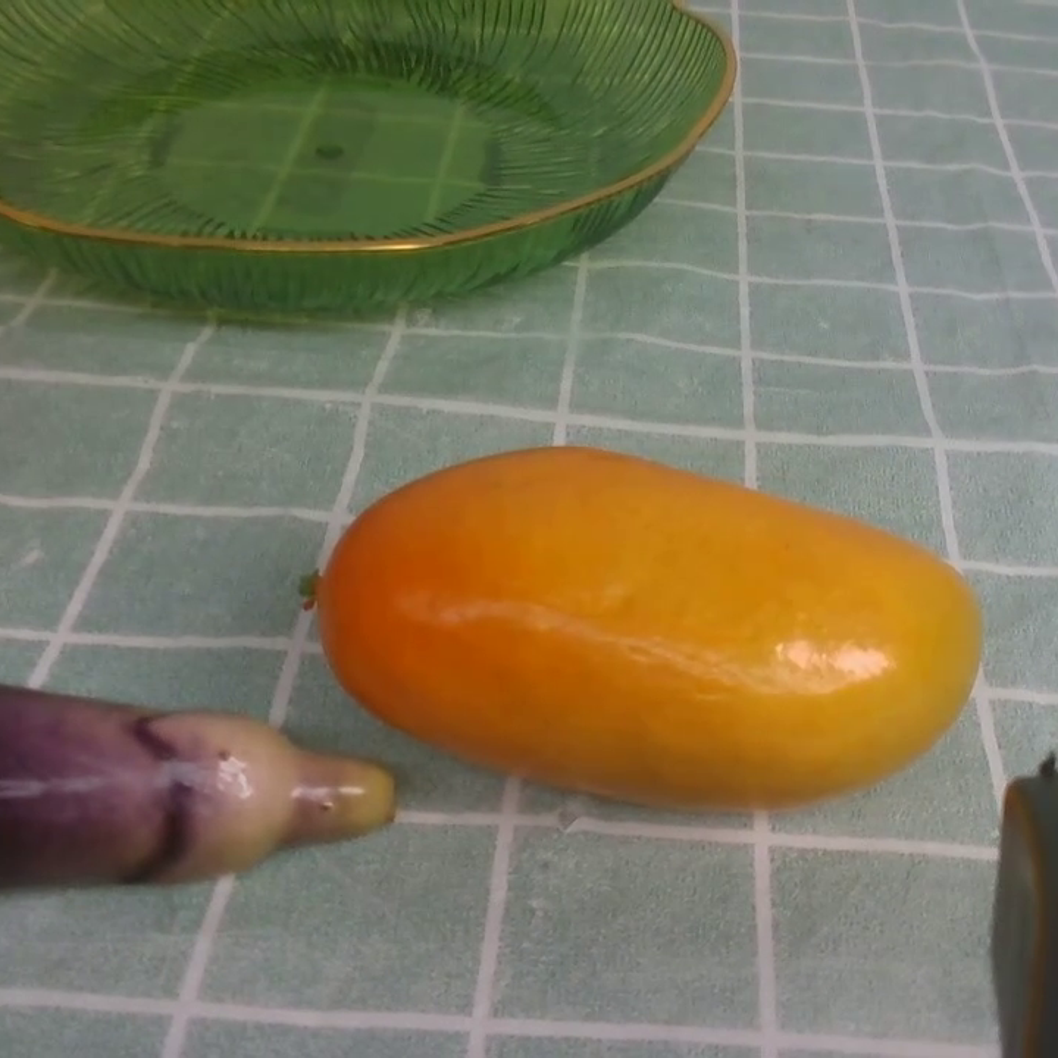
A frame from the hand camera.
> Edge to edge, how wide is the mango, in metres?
~0.059 m
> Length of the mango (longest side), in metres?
~0.111 m
